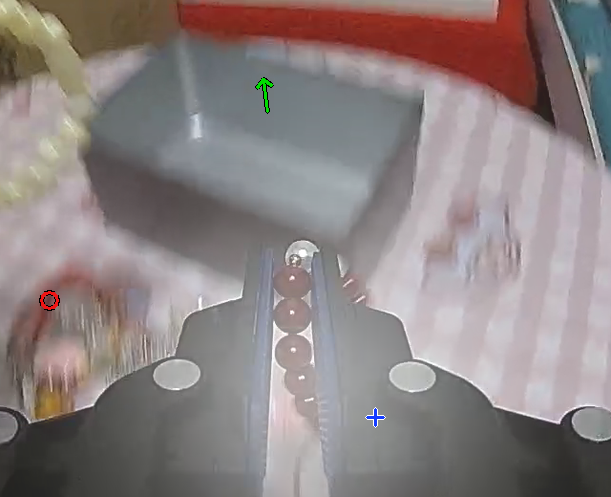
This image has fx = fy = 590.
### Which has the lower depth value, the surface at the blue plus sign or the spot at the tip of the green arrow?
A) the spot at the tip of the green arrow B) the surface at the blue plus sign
B

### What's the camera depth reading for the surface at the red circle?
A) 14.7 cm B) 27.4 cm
B

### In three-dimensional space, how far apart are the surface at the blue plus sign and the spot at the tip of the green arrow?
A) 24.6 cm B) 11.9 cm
A

